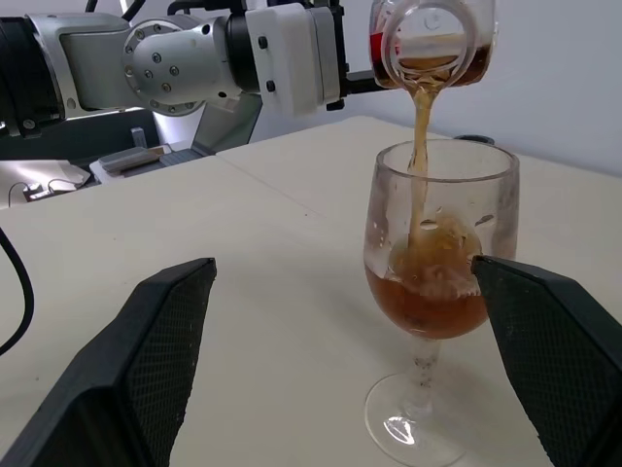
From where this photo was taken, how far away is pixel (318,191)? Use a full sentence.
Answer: The camera sees pixel (318,191) at a depth of 56.0 cm.
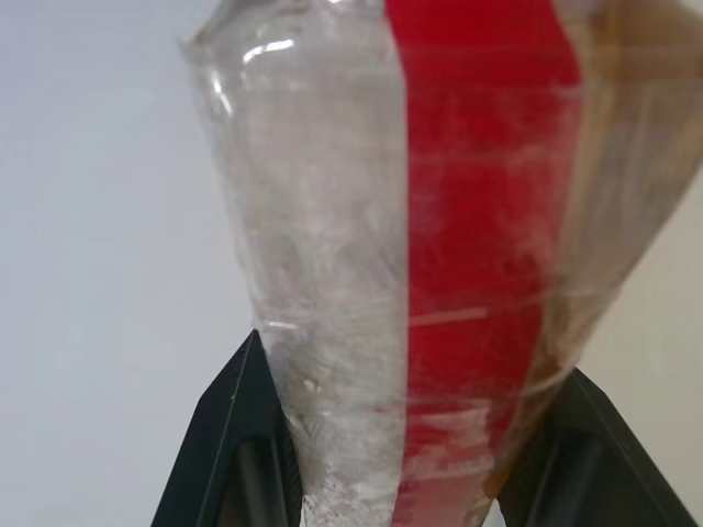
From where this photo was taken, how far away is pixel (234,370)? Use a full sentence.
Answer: The camera sees pixel (234,370) at a depth of 7.3 cm.
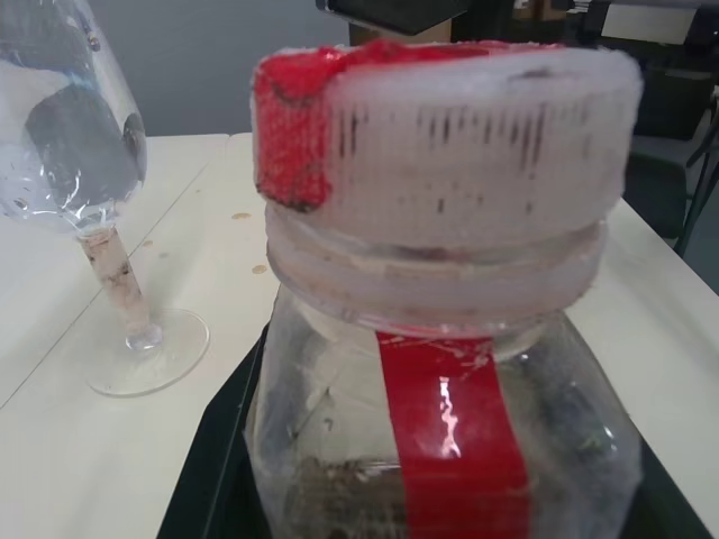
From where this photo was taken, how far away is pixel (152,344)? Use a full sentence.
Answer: The camera sees pixel (152,344) at a depth of 26.0 cm.
